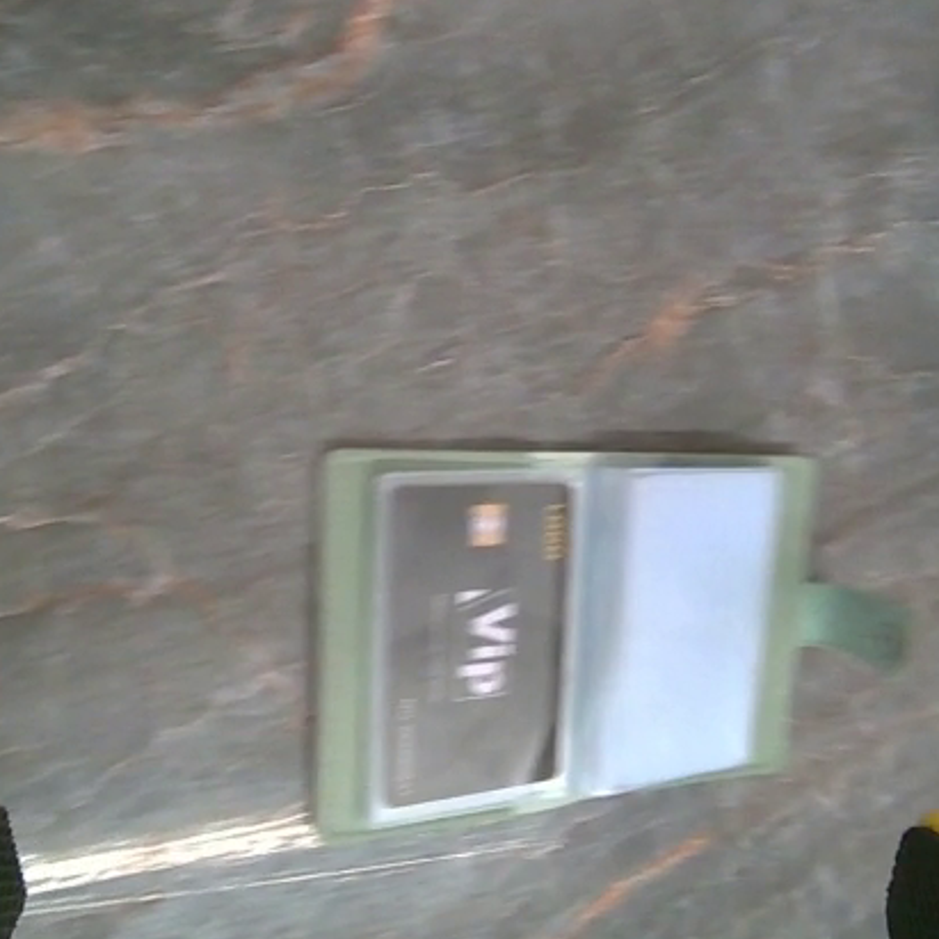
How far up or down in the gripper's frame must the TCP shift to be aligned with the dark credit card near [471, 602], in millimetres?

down 52 mm

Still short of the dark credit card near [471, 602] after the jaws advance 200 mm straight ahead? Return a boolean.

false

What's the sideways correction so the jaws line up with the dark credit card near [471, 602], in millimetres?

right 4 mm

